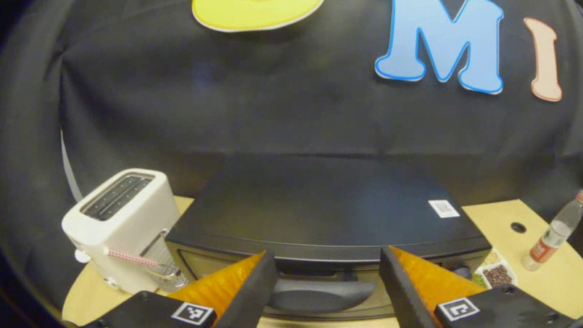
- Not the pixel distance, the real one: how far is the spot at pixel [332, 279] from the spot at pixel [343, 266]? Tell me briefly.
- Estimated: 0.020 m.
- Not the pixel distance, the real one: how far is the spot at pixel [166, 64] from the spot at pixel [307, 149]? Tell me briefly.
- Estimated: 0.394 m.
- Not the pixel distance, the real one: how far is the spot at pixel [371, 123] from the spot at pixel [249, 152]? Tell me briefly.
- Estimated: 0.271 m.
- From the viewpoint of this shot, is the spot at pixel [371, 123] under 1 m away? True or false?
- true
- is the spot at pixel [166, 64] closer than 0.58 m to the camera
True or false?
- true
